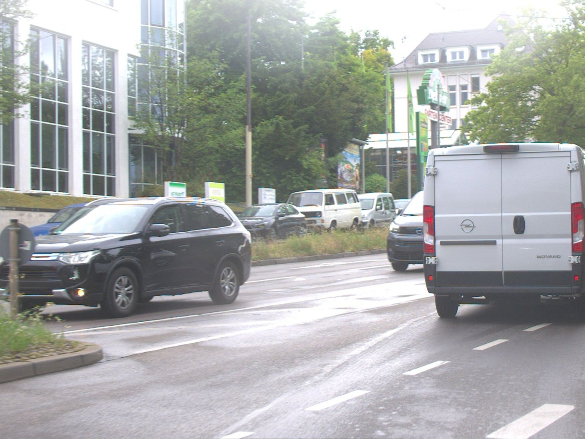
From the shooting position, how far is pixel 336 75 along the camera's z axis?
61.6 metres

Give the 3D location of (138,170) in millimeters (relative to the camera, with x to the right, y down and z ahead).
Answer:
(-6364, -2010, 51610)

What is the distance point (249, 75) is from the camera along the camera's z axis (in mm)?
63379

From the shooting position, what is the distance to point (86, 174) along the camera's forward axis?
1886 inches

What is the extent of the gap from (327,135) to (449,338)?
45.9 metres

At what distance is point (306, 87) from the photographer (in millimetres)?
60185

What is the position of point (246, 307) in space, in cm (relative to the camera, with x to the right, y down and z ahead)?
(-68, 128, 1844)

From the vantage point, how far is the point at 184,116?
166 ft

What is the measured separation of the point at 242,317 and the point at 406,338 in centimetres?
322

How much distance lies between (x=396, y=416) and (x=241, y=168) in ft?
169

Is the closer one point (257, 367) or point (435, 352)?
point (257, 367)

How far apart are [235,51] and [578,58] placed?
17.5 m

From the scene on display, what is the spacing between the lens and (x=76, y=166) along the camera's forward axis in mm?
47695

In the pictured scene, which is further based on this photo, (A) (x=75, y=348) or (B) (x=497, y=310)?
(B) (x=497, y=310)

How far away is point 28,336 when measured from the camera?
11.4m

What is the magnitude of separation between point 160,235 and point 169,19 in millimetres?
39462

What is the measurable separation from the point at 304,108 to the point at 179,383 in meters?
49.8

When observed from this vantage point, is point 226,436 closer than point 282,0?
Yes

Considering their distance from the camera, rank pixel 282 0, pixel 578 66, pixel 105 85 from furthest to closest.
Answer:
pixel 282 0
pixel 578 66
pixel 105 85

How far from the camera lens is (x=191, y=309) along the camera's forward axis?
59.4 ft

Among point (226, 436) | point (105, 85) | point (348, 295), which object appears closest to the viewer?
point (226, 436)

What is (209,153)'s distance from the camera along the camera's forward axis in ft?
199

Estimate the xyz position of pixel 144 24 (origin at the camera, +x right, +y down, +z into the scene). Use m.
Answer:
(-6.21, -8.11, 52.47)
